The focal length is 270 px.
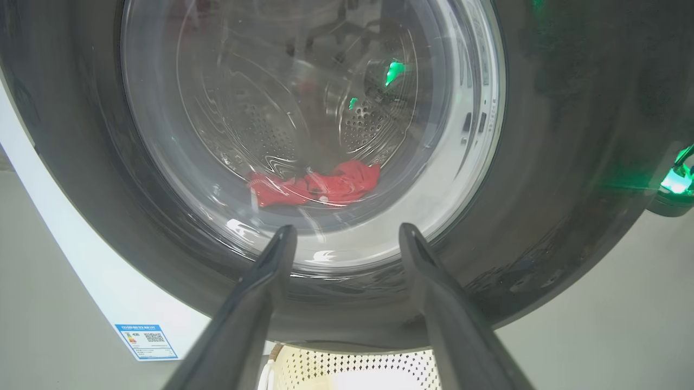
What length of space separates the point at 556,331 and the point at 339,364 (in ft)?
1.660

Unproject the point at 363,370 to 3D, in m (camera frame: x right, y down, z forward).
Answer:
(0.031, 0.323, 0.465)

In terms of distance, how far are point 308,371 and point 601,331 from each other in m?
0.681

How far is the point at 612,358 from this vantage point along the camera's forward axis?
1.738 ft

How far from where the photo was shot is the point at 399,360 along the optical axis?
46.2 cm

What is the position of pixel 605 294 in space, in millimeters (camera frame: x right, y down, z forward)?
(709, 288, 685)

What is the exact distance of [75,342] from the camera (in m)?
0.455

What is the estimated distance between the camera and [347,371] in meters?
0.461

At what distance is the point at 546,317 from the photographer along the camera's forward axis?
0.613 meters

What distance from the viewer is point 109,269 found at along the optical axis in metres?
0.323

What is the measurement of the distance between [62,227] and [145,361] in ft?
0.995

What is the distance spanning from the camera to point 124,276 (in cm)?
33.2

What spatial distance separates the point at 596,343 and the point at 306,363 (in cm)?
64.6

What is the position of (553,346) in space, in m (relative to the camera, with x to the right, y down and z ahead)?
(0.447, 0.340, 0.547)

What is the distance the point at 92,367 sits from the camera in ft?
1.423

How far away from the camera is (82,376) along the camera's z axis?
1.384ft
